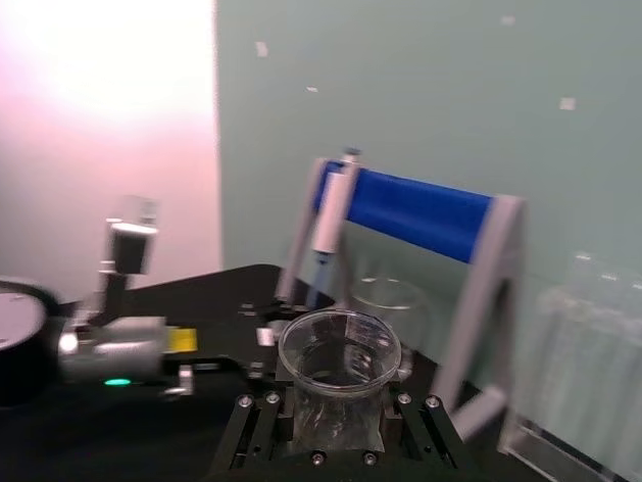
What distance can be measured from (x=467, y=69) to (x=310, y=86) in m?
0.31

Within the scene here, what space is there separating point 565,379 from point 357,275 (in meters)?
0.34

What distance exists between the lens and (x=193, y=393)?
489 millimetres

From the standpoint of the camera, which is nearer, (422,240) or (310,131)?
(422,240)

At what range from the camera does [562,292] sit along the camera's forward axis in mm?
382

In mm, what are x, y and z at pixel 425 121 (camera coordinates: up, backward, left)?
(160, -535, -138)

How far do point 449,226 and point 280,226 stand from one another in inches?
20.00

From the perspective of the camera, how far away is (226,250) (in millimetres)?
1114

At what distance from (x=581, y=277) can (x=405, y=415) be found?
11.98 inches

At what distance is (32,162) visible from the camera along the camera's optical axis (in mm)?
833

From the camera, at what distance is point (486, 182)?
48.1 centimetres

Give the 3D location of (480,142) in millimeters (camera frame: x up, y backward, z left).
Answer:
(117, -478, -189)

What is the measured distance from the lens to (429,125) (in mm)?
530

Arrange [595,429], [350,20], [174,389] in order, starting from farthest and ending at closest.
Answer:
1. [350,20]
2. [595,429]
3. [174,389]

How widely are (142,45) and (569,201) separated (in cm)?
88.5

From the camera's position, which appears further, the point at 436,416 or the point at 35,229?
the point at 35,229

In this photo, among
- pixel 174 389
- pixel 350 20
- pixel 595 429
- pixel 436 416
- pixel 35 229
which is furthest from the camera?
pixel 35 229

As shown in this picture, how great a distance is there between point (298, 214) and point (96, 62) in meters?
0.54

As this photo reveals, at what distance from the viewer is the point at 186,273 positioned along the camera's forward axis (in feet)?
3.62

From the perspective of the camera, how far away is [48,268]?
91.2cm

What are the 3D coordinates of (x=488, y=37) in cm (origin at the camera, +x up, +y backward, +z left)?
(22.9, -44.9, -18.8)

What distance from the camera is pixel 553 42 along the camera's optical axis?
39.9 cm

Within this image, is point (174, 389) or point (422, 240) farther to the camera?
point (422, 240)
